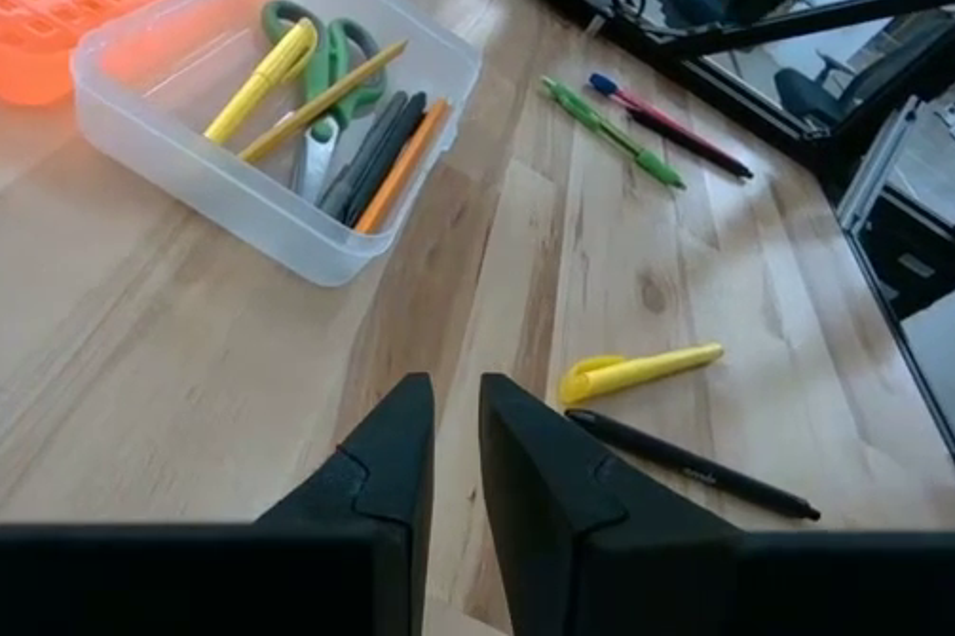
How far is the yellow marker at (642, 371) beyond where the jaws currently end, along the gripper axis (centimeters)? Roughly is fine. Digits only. 18
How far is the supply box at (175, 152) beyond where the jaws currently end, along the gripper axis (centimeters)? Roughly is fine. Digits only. 13
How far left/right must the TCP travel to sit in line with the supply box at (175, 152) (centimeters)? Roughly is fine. left: 9
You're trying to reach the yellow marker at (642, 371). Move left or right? right
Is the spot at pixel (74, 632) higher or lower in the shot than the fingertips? lower
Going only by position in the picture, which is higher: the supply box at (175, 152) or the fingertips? the supply box at (175, 152)
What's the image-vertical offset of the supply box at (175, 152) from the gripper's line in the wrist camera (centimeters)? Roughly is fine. up: 3
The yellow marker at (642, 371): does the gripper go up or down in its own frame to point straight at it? down
